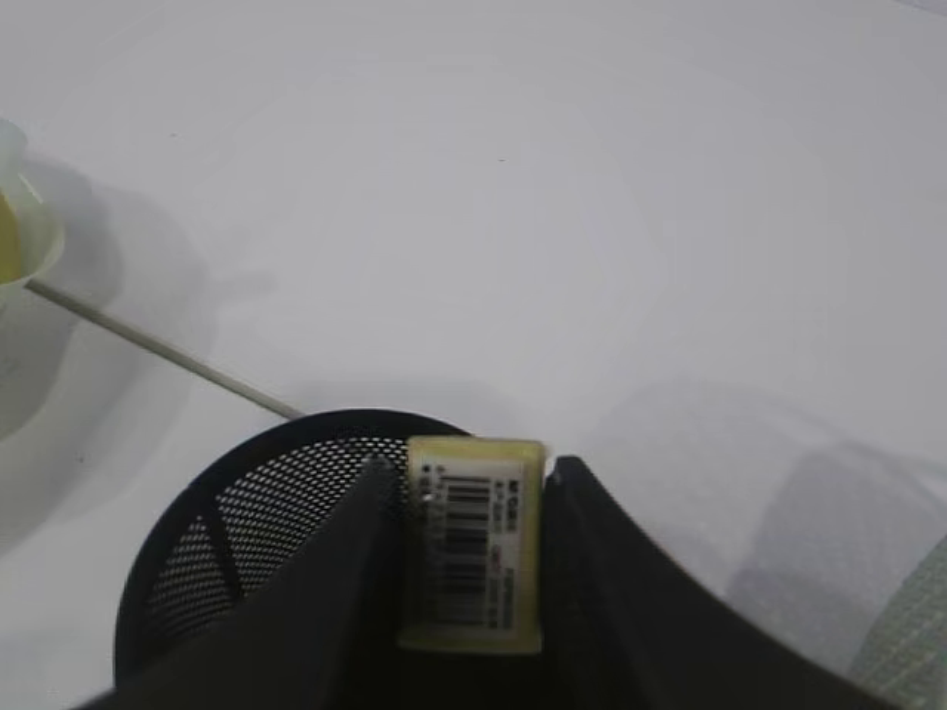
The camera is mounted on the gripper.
**Question:** In the real world, how long is the eraser located at (471,543)?
**Answer:** About 3.1cm

**Question:** Find the true width of the eraser located at (471,543).
**Answer:** About 1.8cm

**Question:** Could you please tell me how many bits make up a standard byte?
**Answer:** Eight bits

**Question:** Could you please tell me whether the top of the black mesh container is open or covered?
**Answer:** It's open.

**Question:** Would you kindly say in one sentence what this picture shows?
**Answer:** It shows a gripper holding a small barcode-labelled block above a black mesh container on a white surface.

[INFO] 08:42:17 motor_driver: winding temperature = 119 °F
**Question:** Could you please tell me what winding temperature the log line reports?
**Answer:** 119 °F

**Question:** Distance of the object located at (238,518) from the lens?
**Answer:** About 15.8cm

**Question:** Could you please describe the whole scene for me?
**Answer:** A dark gripper holds a small, pale yellowish block with a barcode label over a round black mesh container on a white surface. A translucent container with something yellow in it is partly visible at the left edge, with a thin grey rod between it and the mesh container. Part of a pale greenish textured object shows at the lower right, and soft shadows fall across the surface.

